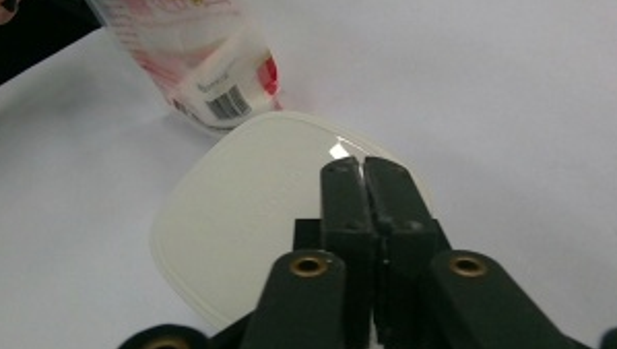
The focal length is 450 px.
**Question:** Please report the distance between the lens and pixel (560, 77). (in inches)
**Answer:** around 10.8 inches

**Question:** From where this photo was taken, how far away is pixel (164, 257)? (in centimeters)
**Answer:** around 14.8 centimeters

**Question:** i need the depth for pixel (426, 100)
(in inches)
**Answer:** around 11.7 inches

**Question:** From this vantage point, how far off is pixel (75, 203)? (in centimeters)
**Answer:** around 34.1 centimeters

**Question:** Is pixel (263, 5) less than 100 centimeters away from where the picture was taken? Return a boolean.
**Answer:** true

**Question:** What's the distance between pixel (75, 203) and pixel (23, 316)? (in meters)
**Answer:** around 0.085 meters

